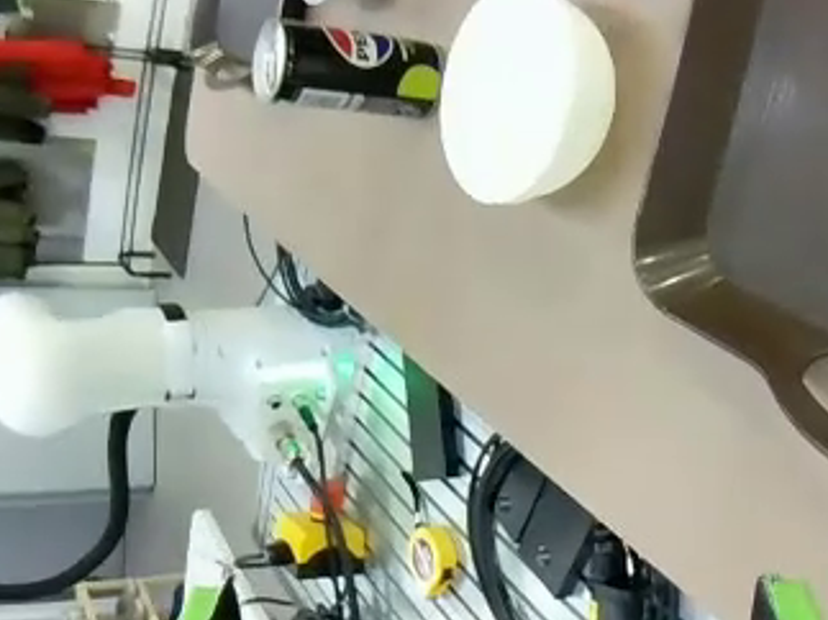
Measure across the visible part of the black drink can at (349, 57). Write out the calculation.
Physical size ~ 5.0 cm
Endpoints: (342, 108), (353, 30)
Size in the image = sqrt((353 - 342)**2 + (108 - 30)**2) = 79 px
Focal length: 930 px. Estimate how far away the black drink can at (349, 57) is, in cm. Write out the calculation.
Depth = focal length * physical size / size in the image = 930 * 5.0 / 79 = 58.9 cm
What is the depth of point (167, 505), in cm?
461.4
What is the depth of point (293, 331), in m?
1.032
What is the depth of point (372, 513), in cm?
98.2
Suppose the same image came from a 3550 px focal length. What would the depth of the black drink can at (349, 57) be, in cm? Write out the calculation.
Depth = focal length * physical size / size in the image = 3550 * 5.0 / 79 = 224.7 cm
